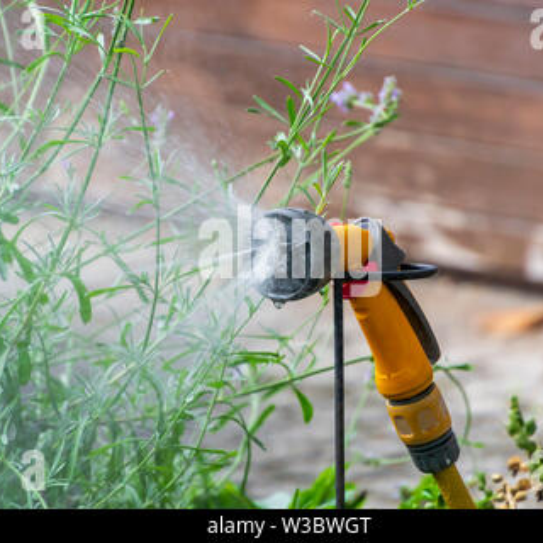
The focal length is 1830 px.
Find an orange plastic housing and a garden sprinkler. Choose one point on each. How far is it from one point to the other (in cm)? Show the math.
Orange plastic housing: at (386, 326), depth ≈ 135.9 cm
Garden sprinkler: at (380, 319), depth ≈ 135.6 cm
Offset across the image ≈ 0.6 cm
Depth offset = 135.9 − 135.6 = 0.3 cm
Total distance = √(offset across the image² + depth offset²) = √(0.6² + 0.3²) = 0.7 cm
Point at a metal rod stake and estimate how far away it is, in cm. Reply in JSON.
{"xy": [338, 396], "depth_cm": 136.1}
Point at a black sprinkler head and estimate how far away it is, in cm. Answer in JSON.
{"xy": [292, 253], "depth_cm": 128.7}
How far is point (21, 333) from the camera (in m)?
1.45
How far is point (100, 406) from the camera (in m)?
1.48
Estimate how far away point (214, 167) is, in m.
1.51
